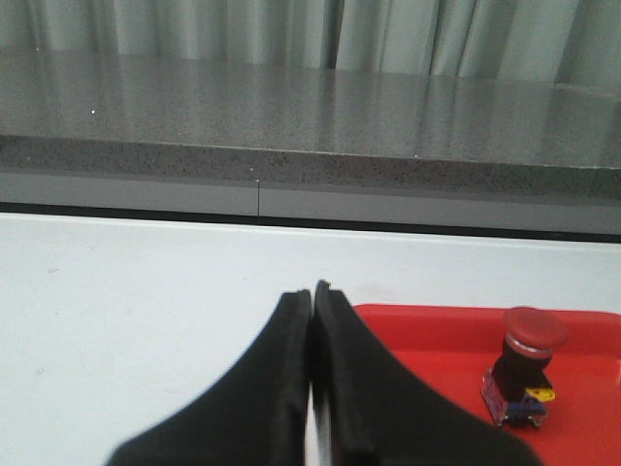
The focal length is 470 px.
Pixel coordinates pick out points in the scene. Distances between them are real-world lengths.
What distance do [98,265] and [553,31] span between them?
98.4 centimetres

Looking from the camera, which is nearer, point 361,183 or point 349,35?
point 361,183

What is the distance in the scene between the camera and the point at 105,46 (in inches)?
41.97

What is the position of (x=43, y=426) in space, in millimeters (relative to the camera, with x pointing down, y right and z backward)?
(137, -171, -305)

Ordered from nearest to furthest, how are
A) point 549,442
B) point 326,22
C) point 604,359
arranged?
1. point 549,442
2. point 604,359
3. point 326,22

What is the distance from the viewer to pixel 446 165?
53.7 centimetres

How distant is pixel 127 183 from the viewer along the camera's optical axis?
1.823 ft

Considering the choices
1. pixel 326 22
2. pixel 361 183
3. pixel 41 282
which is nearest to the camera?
pixel 41 282

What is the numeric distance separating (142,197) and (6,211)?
0.164 m

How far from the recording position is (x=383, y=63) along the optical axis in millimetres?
1056

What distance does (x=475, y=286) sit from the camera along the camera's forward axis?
479 millimetres

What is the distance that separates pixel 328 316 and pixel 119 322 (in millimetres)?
346

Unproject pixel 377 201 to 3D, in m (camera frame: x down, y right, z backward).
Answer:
(-0.012, 0.080, -0.570)

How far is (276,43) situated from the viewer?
104.4 cm

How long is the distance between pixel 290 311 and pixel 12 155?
54.6 centimetres

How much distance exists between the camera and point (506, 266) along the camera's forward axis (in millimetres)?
519

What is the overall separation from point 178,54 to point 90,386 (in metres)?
0.869

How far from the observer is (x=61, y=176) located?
552 mm

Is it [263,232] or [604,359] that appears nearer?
[604,359]

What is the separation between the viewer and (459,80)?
40.09 inches

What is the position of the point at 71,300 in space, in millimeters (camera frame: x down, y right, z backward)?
(79, -212, -423)

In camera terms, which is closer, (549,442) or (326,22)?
(549,442)

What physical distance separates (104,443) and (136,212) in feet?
1.066
